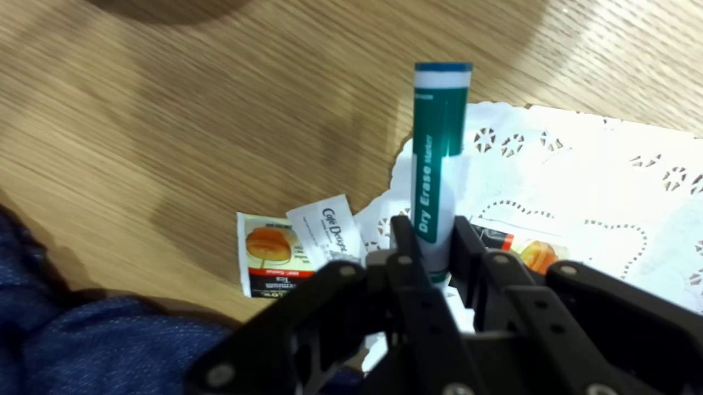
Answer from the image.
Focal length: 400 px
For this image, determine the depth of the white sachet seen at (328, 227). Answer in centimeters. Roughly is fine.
About 25cm.
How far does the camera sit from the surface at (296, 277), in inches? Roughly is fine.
Roughly 11in.
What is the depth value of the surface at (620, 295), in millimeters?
The camera is 108mm from the surface at (620, 295).
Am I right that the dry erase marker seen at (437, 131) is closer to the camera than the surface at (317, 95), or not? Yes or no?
yes
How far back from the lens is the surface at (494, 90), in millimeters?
I'd estimate 210mm.
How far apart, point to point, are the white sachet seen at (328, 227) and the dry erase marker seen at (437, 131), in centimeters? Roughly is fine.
roughly 13cm
